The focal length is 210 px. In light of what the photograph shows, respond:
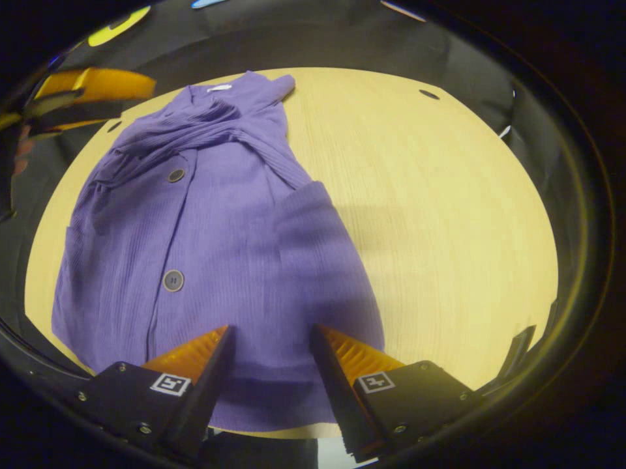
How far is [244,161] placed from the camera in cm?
19.3

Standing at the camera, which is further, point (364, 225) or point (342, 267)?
point (364, 225)

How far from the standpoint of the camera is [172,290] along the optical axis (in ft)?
0.440

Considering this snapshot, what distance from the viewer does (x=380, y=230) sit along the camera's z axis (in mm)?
168

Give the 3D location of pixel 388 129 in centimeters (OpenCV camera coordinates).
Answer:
(10.9, -15.9, 23.8)

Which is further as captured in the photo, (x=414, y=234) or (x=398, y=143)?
(x=398, y=143)

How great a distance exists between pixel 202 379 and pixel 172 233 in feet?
0.468

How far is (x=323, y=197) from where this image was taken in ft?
0.438

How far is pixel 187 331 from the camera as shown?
0.120 m

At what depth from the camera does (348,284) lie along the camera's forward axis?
0.413 feet

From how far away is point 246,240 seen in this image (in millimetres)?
156

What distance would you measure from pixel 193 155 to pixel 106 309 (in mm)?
213

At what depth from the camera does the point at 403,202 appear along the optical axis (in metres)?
0.182

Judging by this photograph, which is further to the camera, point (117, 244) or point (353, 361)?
point (117, 244)

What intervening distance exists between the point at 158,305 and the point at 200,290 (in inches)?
1.75

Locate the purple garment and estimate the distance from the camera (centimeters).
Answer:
(220, 248), 15.2 centimeters

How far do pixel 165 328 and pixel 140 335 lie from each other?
29mm

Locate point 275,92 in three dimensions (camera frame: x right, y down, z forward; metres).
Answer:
(-0.043, -0.248, 0.249)
